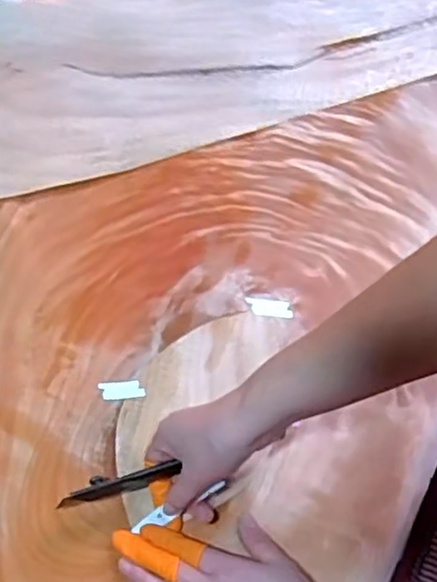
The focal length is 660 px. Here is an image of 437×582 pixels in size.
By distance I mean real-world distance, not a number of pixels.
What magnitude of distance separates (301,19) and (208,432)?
0.414 metres

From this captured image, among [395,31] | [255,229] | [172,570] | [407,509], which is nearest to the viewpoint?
[172,570]

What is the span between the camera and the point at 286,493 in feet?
1.679

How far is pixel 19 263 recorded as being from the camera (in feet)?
1.798

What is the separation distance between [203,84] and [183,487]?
0.367 m

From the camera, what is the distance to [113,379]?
52.1cm

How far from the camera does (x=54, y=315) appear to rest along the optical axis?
53.6 centimetres

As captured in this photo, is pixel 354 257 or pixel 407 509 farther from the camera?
pixel 354 257

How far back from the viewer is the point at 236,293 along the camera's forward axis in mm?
557

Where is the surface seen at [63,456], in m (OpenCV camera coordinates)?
(-0.121, 0.128, 0.492)

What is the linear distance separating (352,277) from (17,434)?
0.305 meters

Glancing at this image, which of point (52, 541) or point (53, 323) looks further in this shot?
point (53, 323)

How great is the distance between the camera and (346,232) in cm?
59.5

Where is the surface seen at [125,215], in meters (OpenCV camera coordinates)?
(-0.081, -0.063, 0.574)

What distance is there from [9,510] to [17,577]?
0.051 metres

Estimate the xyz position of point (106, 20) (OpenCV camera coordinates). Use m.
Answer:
(-0.104, -0.239, 0.634)

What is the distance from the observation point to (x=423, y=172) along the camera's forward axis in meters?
0.626

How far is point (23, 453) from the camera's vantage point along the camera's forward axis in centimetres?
48.7

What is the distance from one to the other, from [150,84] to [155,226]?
13.9cm

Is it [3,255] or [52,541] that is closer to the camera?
[52,541]

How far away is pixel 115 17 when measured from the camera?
2.088ft

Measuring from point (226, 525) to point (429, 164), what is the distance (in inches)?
14.16

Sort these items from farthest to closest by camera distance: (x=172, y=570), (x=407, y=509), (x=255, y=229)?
(x=255, y=229) > (x=407, y=509) > (x=172, y=570)
